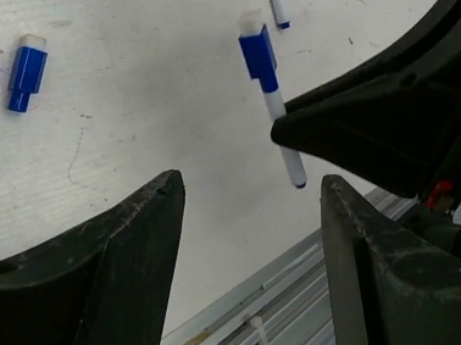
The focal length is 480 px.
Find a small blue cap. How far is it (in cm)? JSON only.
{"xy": [31, 59], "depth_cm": 24.3}
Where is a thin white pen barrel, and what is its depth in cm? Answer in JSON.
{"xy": [275, 106], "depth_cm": 23.9}
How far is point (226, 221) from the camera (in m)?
0.354
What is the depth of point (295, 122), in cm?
23.7
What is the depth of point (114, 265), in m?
0.086
